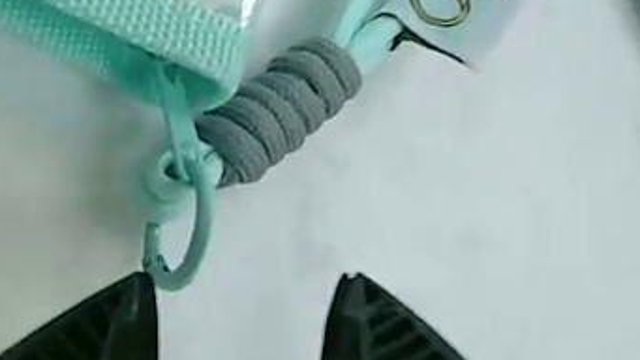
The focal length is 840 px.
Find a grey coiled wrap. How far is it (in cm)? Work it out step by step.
Location: (286, 105)
Edge pixels: (252, 79), (302, 143)
Size in pixels = sqrt((302 - 252)**2 + (143 - 79)**2) = 81 px
Actual size ~ 1.6 cm
Distance from the camera = focal length * actual size / size in pixels = 840 * 1.6 / 81 = 16.6 cm
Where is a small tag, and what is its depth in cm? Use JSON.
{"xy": [462, 0], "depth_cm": 18.7}
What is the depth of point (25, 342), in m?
0.115
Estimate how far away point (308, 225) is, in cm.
18.0
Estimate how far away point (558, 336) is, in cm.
20.6
